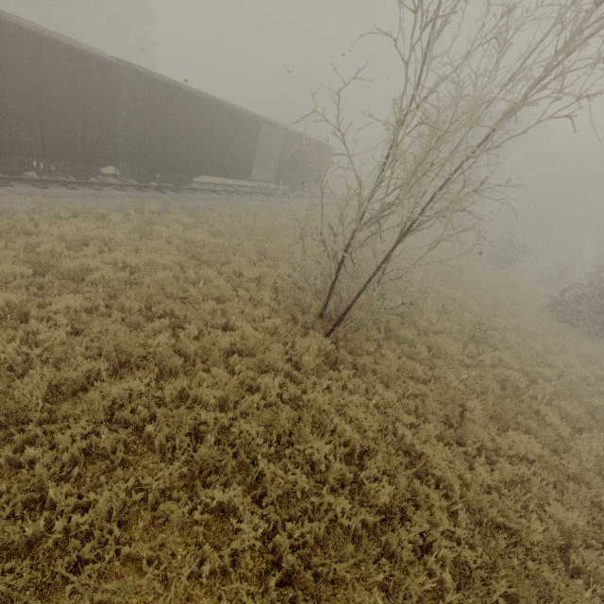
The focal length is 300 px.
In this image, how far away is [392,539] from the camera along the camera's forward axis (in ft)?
14.7

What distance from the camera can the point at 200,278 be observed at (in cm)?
995

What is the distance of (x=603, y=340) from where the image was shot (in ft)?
56.3

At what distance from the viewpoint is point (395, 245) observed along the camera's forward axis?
26.8ft

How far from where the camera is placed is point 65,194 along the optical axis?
11.7m

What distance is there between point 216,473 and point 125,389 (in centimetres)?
209

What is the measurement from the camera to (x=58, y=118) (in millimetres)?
10547

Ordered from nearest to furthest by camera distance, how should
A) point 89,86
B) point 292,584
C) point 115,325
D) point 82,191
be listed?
point 292,584, point 115,325, point 89,86, point 82,191

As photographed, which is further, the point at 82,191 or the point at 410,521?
the point at 82,191

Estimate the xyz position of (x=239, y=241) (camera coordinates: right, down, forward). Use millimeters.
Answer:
(-2935, -2847, 14125)

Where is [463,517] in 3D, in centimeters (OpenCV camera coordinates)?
(281, 374, 523)

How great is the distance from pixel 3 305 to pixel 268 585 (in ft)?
23.0

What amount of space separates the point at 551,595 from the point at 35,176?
742 inches

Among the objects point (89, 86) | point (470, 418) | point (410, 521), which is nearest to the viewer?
point (410, 521)

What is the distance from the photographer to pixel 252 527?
4211 mm

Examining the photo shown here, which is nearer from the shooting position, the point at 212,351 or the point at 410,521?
the point at 410,521

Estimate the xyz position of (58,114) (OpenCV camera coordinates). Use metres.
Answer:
(-8.45, -6.51, 10.50)

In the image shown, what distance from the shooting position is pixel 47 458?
4109mm

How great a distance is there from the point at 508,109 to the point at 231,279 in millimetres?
9108

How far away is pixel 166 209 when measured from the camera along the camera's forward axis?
14.5 metres

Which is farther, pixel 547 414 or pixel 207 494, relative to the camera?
pixel 547 414

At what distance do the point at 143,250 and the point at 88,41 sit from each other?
101 feet
